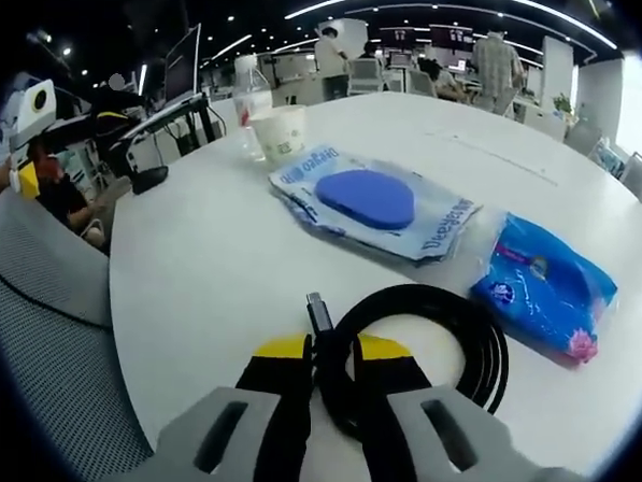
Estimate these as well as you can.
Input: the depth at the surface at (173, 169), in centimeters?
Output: Looks like 42.8 cm.
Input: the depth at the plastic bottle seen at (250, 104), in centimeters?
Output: Looks like 27.9 cm.
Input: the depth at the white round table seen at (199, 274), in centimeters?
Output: Looks like 18.3 cm.
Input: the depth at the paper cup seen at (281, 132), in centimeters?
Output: Looks like 25.9 cm.
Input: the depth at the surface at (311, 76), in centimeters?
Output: Looks like 378.2 cm.
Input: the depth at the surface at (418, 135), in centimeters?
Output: Looks like 37.4 cm.
